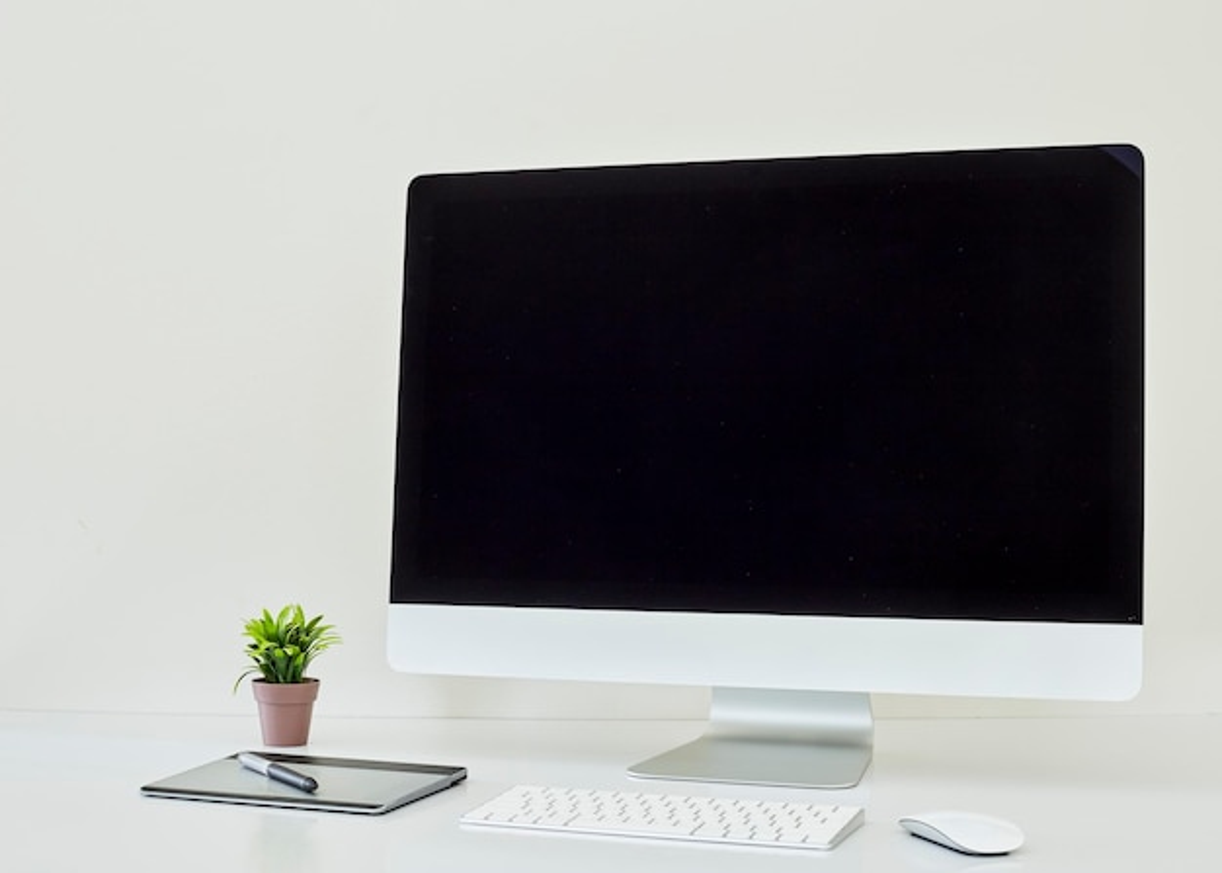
[request] Estimate the camera's range to the white keyboard at (670, 817). I need it in m. Digits only.
[reply] 1.56
[request] How far from the camera would you say pixel (721, 549) is? I need it in m. Digits only.
[reply] 1.79
[request] What's the camera depth reading for the monitor stand at (775, 741)? I need it in m. Digits only.
[reply] 1.85
